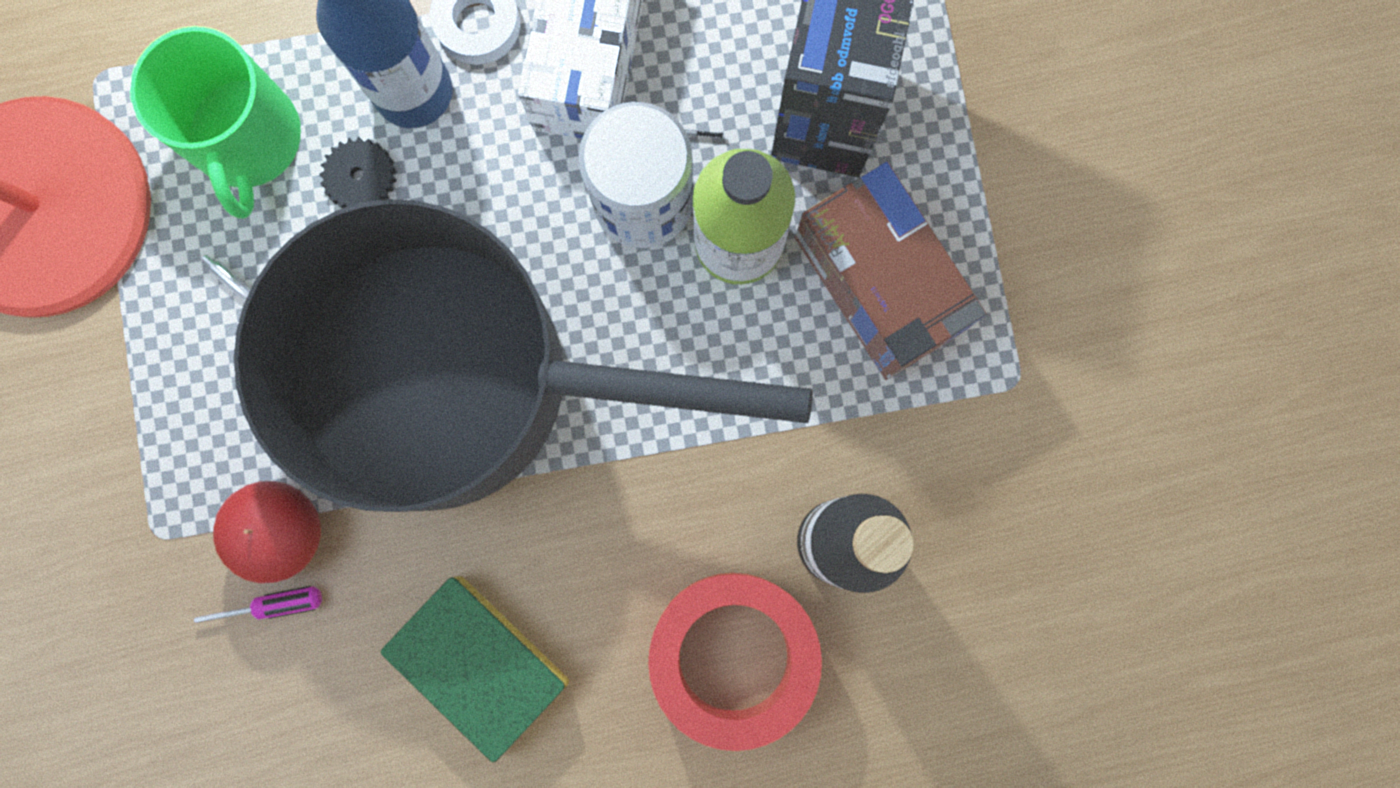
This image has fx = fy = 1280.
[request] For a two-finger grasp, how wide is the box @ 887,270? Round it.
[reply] 8 cm
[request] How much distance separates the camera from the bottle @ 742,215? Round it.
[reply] 79 cm
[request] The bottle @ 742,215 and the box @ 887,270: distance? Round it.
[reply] 12 cm
